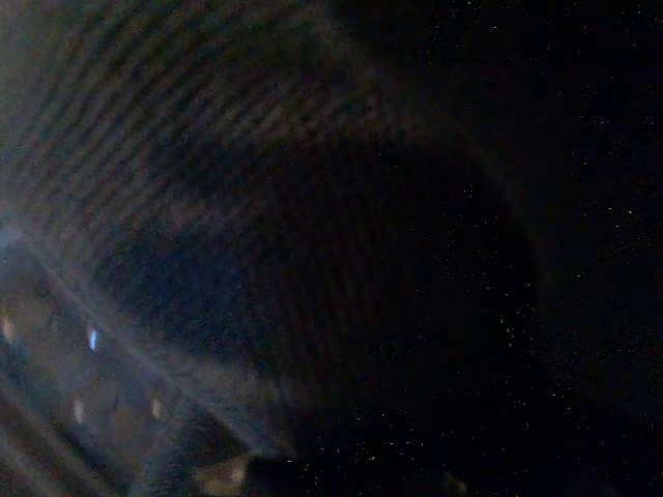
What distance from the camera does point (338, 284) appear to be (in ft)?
0.222

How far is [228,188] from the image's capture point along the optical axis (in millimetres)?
65

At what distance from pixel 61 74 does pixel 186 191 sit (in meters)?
0.025

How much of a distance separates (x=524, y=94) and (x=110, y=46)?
58mm

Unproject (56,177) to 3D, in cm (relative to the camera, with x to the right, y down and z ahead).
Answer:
(-4.5, -1.1, 6.8)

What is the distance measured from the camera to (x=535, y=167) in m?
0.063

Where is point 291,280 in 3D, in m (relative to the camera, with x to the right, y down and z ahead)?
(-0.006, 0.006, 0.067)

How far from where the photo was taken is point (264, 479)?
65 millimetres

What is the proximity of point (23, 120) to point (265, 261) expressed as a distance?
4.4 centimetres

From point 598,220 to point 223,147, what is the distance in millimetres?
59

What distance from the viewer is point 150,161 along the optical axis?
6.5cm

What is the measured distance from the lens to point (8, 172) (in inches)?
2.71

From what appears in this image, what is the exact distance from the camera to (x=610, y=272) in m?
0.067

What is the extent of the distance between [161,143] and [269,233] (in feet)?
0.070

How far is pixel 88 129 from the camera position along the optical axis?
0.065m

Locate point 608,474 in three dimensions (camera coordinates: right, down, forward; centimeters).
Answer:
(4.3, 3.6, 6.5)

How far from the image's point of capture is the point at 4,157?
0.068 metres
